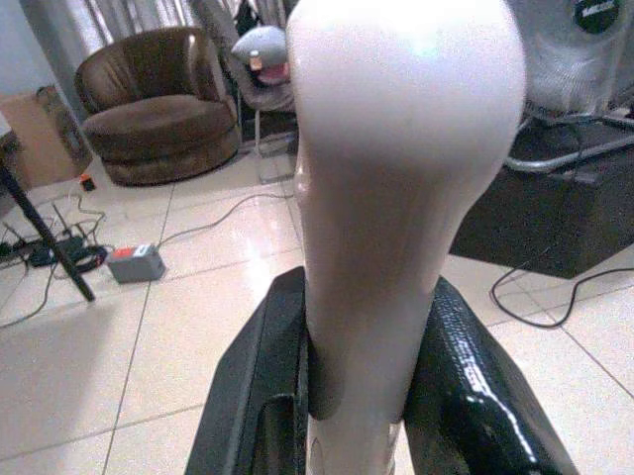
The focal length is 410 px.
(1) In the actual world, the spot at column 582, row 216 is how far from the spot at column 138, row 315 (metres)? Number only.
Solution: 1.220
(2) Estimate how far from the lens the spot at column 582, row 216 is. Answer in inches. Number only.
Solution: 36.4
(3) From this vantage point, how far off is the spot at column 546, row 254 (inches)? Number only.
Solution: 40.4
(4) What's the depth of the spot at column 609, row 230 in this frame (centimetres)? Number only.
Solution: 99.8
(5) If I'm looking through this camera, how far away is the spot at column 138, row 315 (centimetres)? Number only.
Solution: 121.0
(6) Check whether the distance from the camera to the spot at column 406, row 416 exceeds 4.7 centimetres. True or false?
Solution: true
